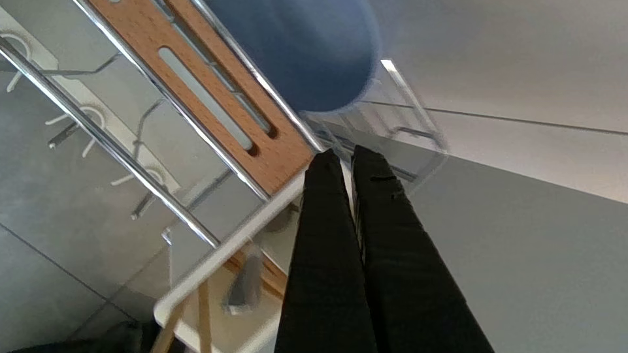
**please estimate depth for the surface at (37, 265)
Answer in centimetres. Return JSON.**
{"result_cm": 79.1}

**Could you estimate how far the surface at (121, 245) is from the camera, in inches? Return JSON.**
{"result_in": 32.8}

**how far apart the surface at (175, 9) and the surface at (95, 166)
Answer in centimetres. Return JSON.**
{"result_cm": 62.9}

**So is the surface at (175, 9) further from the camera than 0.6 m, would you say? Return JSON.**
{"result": false}

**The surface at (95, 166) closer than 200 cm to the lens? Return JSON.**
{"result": true}

